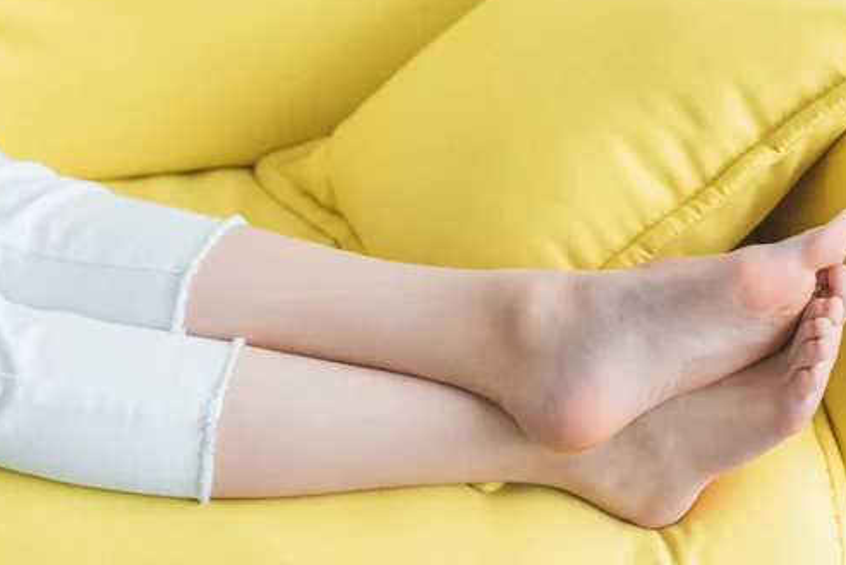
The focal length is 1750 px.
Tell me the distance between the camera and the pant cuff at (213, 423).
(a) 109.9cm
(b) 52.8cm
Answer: a
